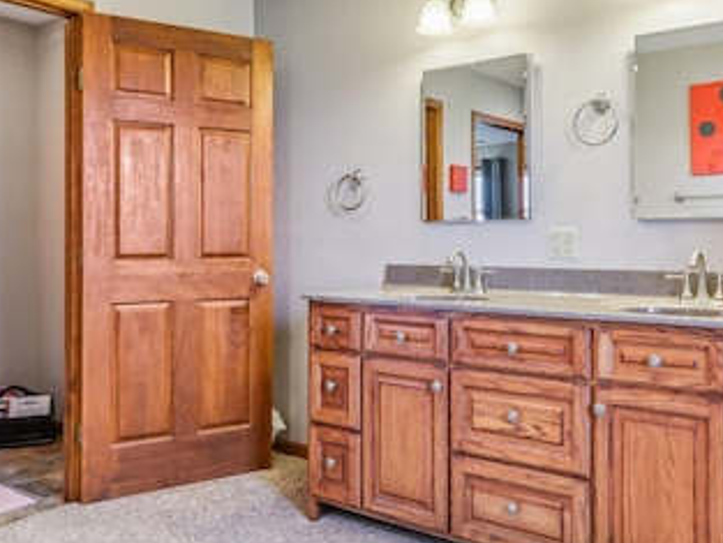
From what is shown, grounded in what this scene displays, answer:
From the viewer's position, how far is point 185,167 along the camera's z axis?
3.27m

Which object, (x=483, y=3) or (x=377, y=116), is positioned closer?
(x=483, y=3)

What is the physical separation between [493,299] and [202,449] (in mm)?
1549

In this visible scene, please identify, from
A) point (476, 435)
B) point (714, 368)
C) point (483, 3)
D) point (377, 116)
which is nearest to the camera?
point (714, 368)

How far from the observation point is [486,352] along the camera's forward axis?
2.33 meters

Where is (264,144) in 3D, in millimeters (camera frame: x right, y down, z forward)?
(-443, -599, 3467)

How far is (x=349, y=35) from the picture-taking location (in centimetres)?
343

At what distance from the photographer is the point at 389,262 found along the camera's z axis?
3324 mm

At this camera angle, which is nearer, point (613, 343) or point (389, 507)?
point (613, 343)

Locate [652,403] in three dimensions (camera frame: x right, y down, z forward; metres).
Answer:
(0.80, 0.36, 1.96)

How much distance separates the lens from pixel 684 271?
7.78ft

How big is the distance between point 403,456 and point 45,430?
240 cm

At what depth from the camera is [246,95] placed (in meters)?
3.42

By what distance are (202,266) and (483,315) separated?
4.85ft

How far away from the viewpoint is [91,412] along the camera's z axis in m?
3.13

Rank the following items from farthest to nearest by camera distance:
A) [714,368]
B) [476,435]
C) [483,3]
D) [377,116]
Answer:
[377,116] > [483,3] > [476,435] > [714,368]

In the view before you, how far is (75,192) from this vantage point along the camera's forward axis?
3135 mm

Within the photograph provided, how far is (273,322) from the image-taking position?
3.69 meters

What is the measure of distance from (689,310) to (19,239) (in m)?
3.67

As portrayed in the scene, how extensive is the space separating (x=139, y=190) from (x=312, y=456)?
4.36ft

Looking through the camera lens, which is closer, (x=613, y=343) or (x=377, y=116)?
(x=613, y=343)

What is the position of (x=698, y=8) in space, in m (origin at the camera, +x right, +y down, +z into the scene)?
(1.14, -0.89, 2.34)

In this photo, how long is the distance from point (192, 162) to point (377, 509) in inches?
65.6
